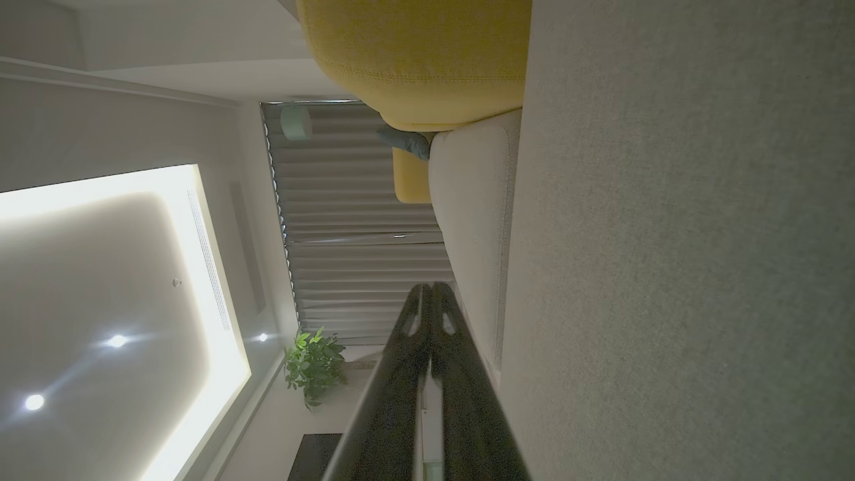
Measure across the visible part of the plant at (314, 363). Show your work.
Real size ≈ 70.0 cm
Endpoints: (288, 384), (339, 344)
Size in pixels = √((339 − 288)² + (384 − 344)²) = 65 px
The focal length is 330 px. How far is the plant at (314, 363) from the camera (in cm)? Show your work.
Depth = focal length × real size ÷ size in pixels = 330 × 70.0 ÷ 65 = 355.4 cm
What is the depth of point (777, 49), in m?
0.102
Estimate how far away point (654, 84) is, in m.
0.155
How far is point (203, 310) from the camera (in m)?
3.085
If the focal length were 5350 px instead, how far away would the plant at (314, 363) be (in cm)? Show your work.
Depth = focal length × real size ÷ size in pixels = 5350 × 70.0 ÷ 65 = 5761.5 cm
